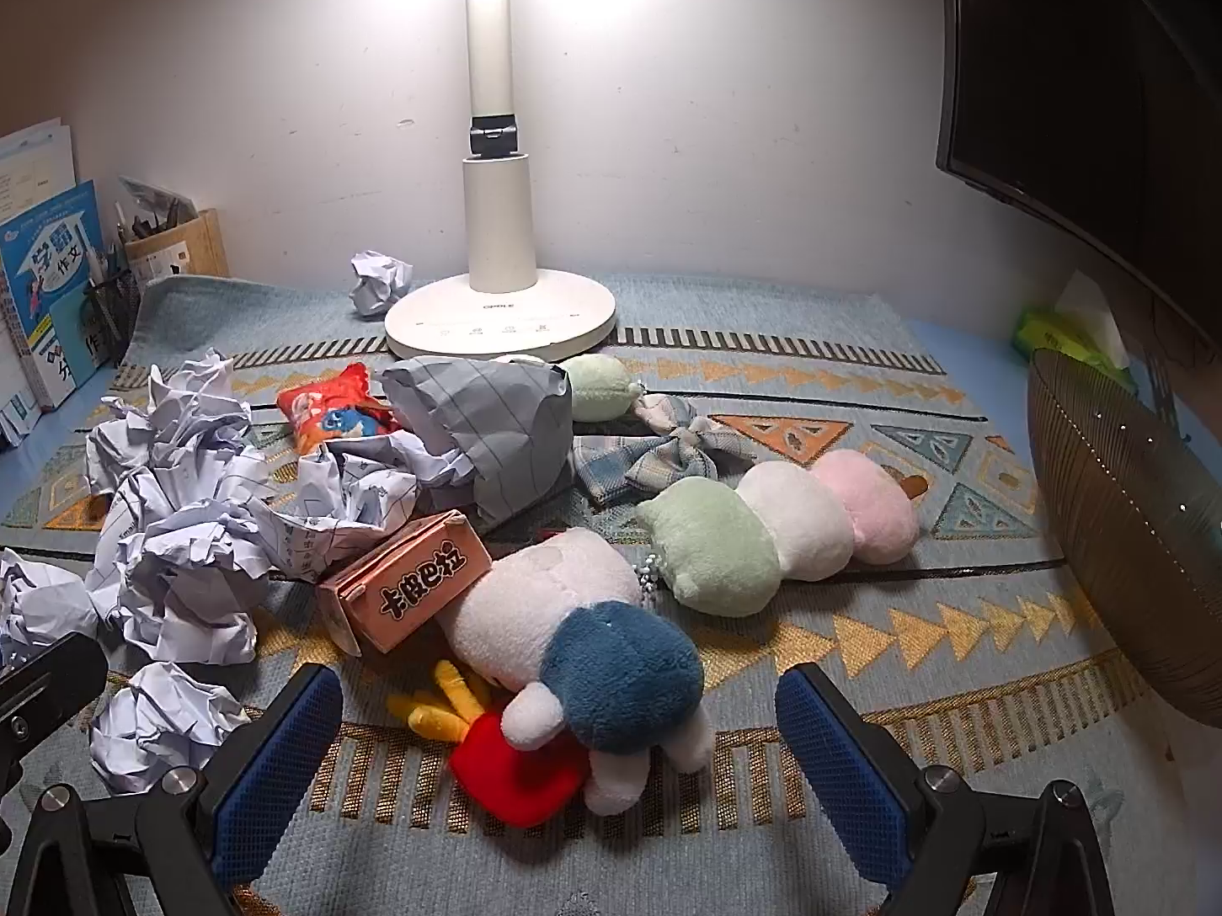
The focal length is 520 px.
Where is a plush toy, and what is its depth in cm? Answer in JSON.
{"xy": [603, 386], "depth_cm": 21.5}
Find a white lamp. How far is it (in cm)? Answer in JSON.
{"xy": [509, 303], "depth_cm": 31.9}
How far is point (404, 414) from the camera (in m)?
0.173
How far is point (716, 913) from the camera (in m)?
0.098
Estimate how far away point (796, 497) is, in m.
0.163
